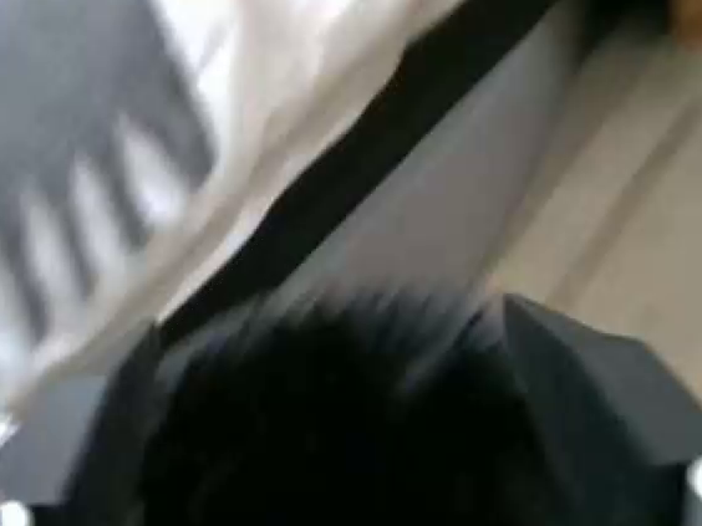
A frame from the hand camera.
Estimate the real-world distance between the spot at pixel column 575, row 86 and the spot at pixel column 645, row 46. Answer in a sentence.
The estimated distance from the spot at pixel column 645, row 46 to the spot at pixel column 575, row 86 is 15.8cm.
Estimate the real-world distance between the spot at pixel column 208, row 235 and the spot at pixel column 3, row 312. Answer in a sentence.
The estimated distance from the spot at pixel column 3, row 312 to the spot at pixel column 208, row 235 is 19.9cm.
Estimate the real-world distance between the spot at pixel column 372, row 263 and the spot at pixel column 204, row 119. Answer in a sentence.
The estimated distance from the spot at pixel column 204, row 119 to the spot at pixel column 372, row 263 is 30.6cm.
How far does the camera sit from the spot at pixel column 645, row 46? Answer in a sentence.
Measured from the camera, the spot at pixel column 645, row 46 is 136.1cm away.
